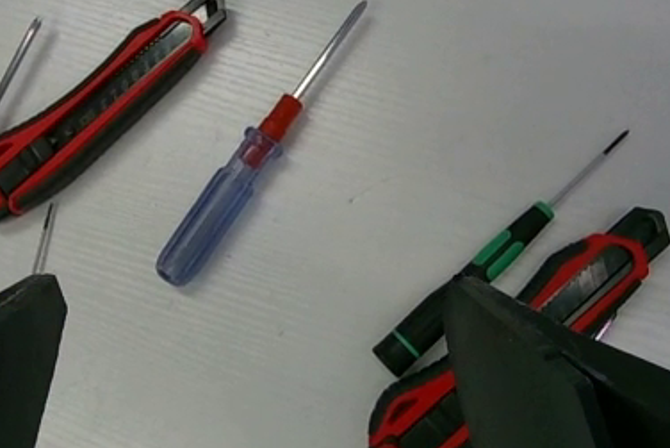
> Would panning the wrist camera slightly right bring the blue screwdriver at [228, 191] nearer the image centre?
no
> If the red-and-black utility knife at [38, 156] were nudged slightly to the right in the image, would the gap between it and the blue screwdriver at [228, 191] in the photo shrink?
yes
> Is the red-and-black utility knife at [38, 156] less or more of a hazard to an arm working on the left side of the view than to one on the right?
more
